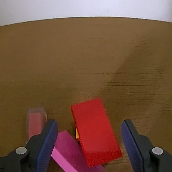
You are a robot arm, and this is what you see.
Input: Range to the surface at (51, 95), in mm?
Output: 237 mm
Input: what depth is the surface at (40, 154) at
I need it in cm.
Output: 7.6 cm
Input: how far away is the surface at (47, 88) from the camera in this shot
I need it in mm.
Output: 245 mm
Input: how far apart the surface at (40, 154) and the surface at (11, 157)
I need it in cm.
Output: 1.7 cm
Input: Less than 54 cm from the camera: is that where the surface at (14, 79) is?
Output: yes
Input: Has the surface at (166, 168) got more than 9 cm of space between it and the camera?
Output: no
